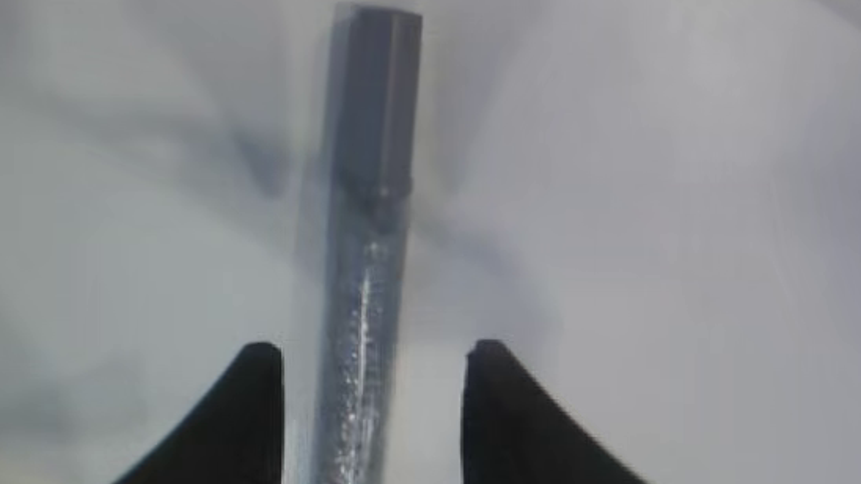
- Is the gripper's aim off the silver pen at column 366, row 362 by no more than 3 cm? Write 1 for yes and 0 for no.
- 1
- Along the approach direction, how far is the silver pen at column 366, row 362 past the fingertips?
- I'd say 29 mm.
